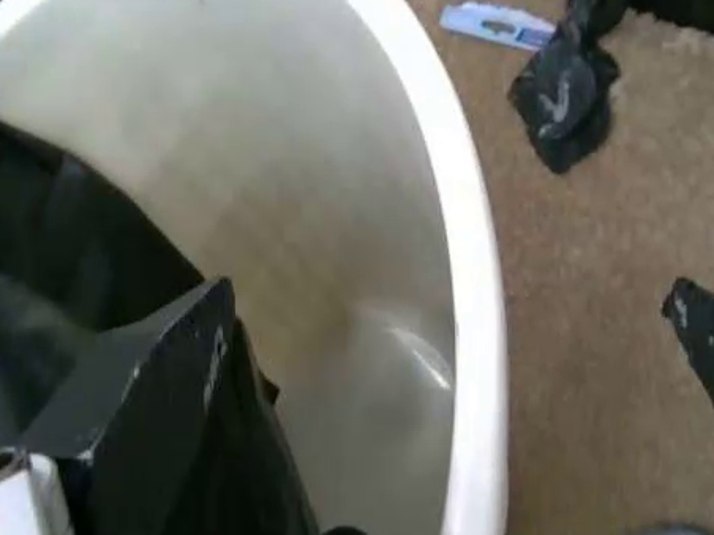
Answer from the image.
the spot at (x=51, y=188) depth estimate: 0.194 metres.
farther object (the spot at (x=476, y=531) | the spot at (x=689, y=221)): The spot at (x=689, y=221).
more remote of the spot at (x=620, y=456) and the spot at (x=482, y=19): The spot at (x=482, y=19).
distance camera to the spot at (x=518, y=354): 0.367 metres.
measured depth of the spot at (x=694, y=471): 0.306 metres.
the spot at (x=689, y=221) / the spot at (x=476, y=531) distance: 0.333 metres.
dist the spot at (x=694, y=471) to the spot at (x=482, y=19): 0.315 metres.
